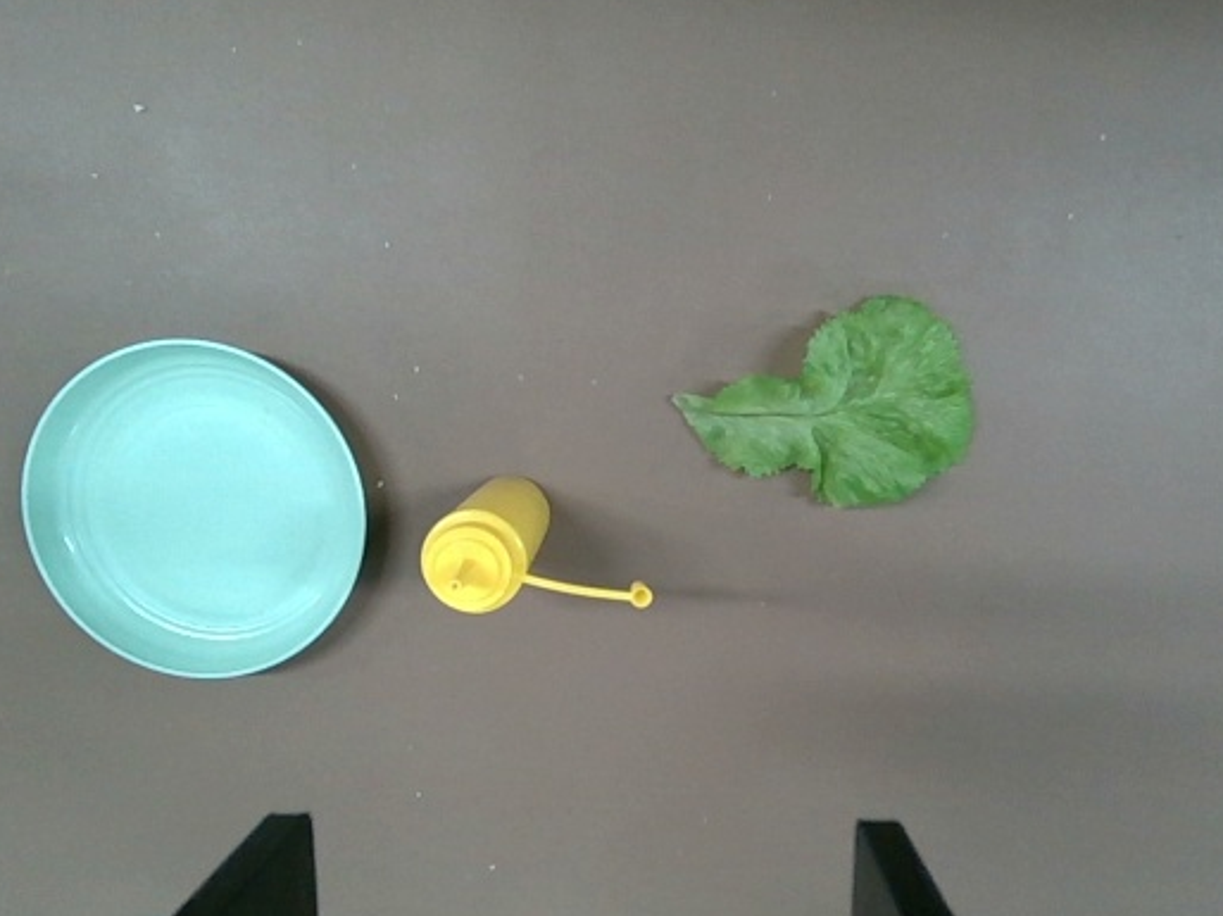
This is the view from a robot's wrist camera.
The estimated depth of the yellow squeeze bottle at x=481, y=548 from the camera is 40cm.
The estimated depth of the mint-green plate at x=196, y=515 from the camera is 55cm.
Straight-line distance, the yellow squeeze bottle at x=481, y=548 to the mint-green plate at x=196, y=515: 24cm.
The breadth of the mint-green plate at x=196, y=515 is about 20cm.
